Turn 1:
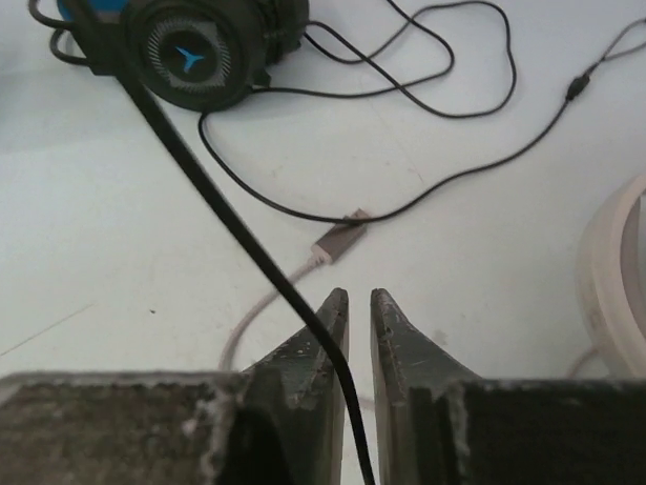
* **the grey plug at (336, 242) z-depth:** 12.0 inches.
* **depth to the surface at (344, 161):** 13.9 inches.
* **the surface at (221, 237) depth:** 12.3 inches.
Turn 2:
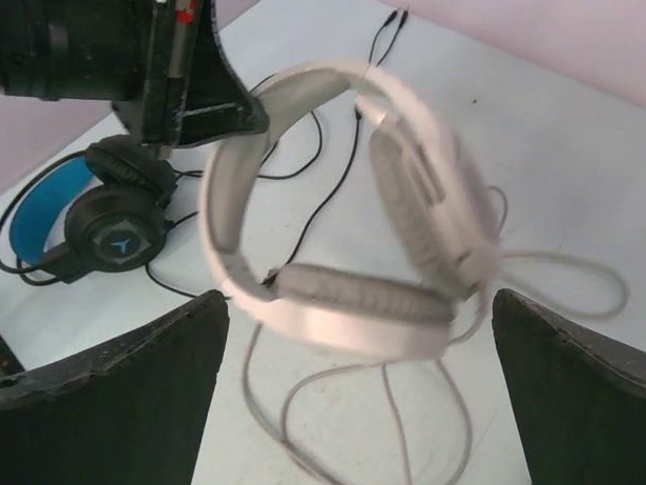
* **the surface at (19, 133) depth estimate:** 27.7 inches.
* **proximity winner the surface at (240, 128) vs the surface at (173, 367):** The surface at (173, 367).
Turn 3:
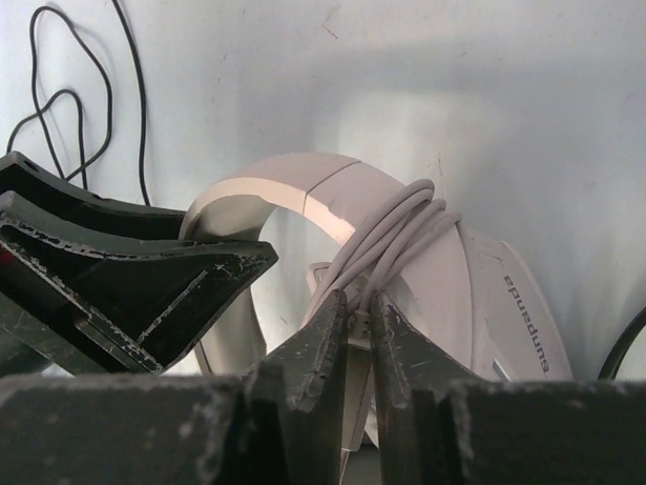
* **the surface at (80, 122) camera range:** 18.2 inches.
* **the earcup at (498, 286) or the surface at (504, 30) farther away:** The surface at (504, 30).
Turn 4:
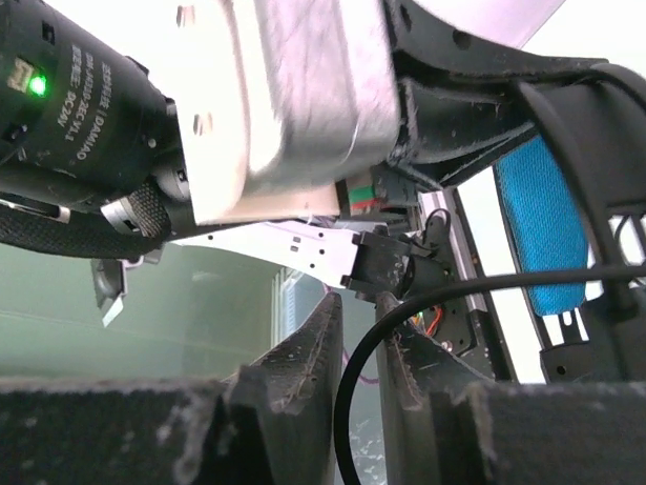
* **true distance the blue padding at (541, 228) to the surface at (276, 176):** 7.0 inches.
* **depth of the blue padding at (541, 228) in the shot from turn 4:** 8.4 inches.
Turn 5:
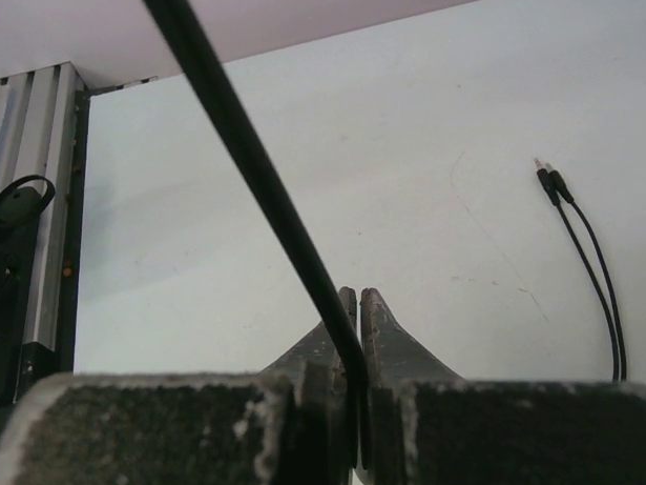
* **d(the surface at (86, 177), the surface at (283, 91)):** 8.0 inches.
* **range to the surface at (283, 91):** 18.4 inches.
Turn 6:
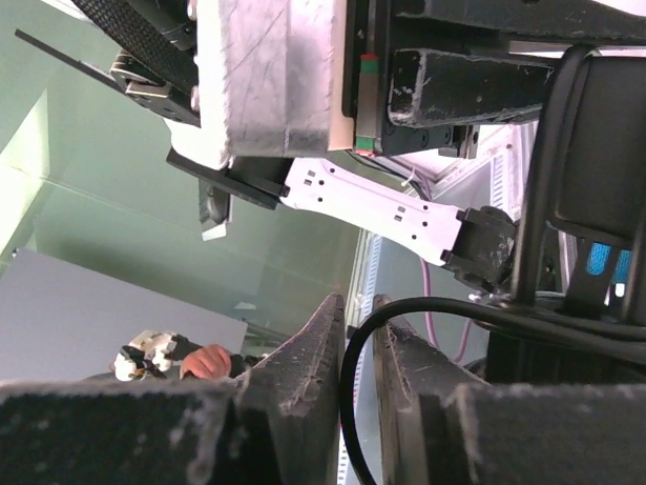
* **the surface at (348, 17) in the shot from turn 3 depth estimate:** 10.1 inches.
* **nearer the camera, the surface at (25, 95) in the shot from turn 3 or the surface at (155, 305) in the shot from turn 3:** The surface at (155, 305) in the shot from turn 3.
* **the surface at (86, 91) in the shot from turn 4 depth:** 5.3 inches.
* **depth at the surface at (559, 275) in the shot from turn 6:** 19.9 inches.
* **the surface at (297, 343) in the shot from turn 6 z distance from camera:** 3.9 inches.
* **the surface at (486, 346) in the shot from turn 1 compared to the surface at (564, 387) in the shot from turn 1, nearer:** The surface at (564, 387) in the shot from turn 1.
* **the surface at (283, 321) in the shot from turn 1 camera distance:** 11.0 inches.
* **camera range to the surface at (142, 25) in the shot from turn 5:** 21.1 inches.
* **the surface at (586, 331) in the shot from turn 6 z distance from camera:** 3.9 inches.
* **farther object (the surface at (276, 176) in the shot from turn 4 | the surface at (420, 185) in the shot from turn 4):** The surface at (420, 185) in the shot from turn 4.
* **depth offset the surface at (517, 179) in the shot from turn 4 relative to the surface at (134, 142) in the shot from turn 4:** 1.9 inches.
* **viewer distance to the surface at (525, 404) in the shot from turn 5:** 1.2 inches.
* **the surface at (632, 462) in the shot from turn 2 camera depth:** 2.7 inches.
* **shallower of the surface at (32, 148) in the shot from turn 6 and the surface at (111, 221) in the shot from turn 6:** The surface at (32, 148) in the shot from turn 6.
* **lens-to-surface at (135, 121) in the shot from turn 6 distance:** 55.8 inches.
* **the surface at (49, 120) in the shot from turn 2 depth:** 28.4 inches.
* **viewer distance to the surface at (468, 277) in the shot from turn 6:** 18.9 inches.
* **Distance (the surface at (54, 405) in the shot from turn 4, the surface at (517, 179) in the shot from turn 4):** 8.0 inches.
